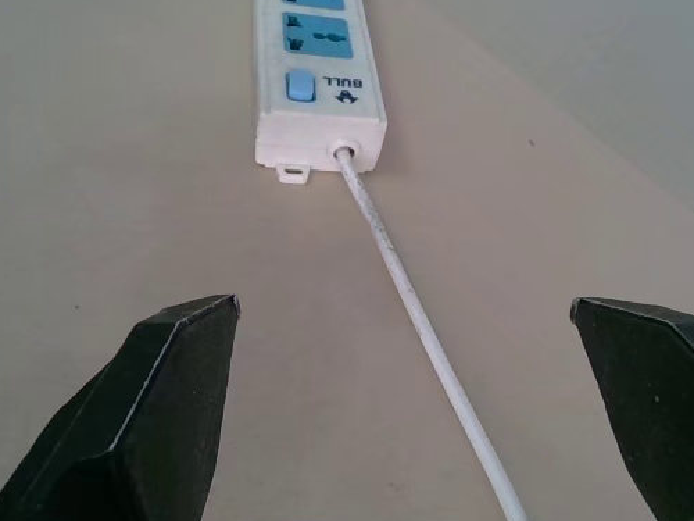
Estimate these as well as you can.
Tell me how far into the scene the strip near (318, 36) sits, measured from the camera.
approx. 0.269 m

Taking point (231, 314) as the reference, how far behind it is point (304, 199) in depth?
approx. 0.158 m

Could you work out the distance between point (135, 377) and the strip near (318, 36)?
approx. 0.237 m

